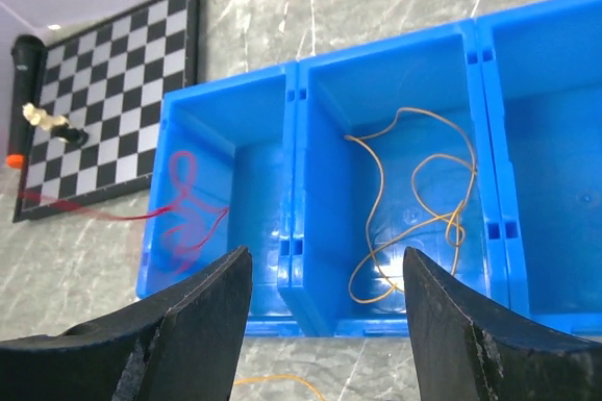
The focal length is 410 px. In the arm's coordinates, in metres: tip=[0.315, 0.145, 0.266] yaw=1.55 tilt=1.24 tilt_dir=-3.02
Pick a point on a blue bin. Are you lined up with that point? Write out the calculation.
Blue bin: pixel (575, 64)
Spot straight below the gripper: (441, 310)
Gap right in the picture ≈ 0.136 m
Gap up in the picture ≈ 0.199 m
Picture right, in the arm's axes = (cos(yaw), sin(yaw)) = (cos(1.55), sin(1.55)) = (0.021, 1.000)
Picture up, in the arm's axes = (-sin(yaw), cos(yaw)) = (-1.000, 0.021)
Move = gap right × picture right + gap up × picture up = 0.136 × (0.021, 1.000) + 0.199 × (-1.000, 0.021) = (-0.196, 0.140) m
Goal = tip + move = (0.315, 0.145) + (-0.196, 0.140) = (0.119, 0.285) m
Length of the move = √((-0.196)² + 0.140²) = 0.241 m
Lined up (within 0.02 m)? 0.241 ≥ 0.02, so no
